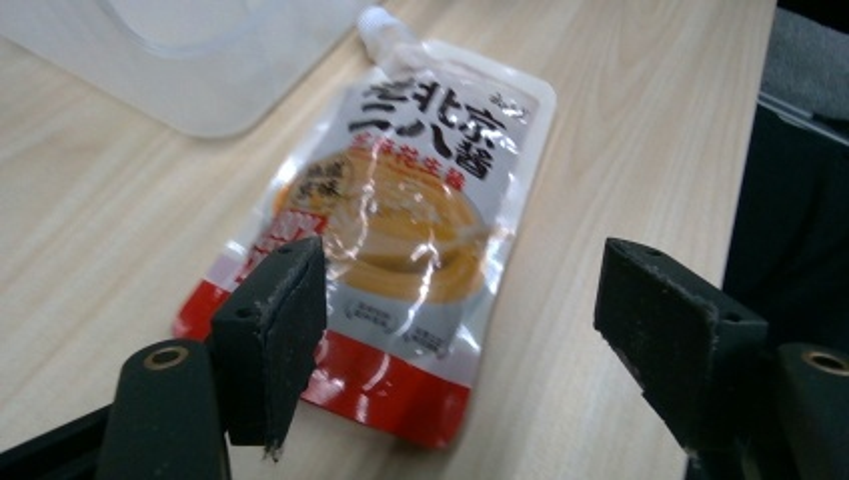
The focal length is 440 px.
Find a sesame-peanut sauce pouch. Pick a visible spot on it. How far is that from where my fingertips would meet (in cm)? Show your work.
Where the fingertips would meet: at (461, 269), depth ~ 11.4 cm
Sesame-peanut sauce pouch: at (401, 183), depth ~ 15.3 cm
Forward = object depth - fingertip depth = 15.3 - 11.4 = 3.9 cm
Right of the fingertips ~ -1.8 cm
Down from the fingertips ~ -2.8 cm
Distance = sqrt(forward**2 + right**2 + down**2) = sqrt(3.9**2 + (-1.8)**2 + (-2.8)**2) = 5.1 cm
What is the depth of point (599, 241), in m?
0.173
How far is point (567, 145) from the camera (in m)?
0.195
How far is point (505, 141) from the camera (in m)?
0.179
